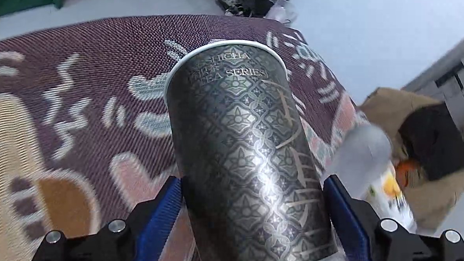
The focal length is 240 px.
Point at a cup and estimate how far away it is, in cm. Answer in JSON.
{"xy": [252, 189], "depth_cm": 9.2}
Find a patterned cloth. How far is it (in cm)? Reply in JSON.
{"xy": [55, 126], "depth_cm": 15.5}
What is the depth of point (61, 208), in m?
0.129
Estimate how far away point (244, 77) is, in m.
0.119
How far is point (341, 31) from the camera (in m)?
1.514
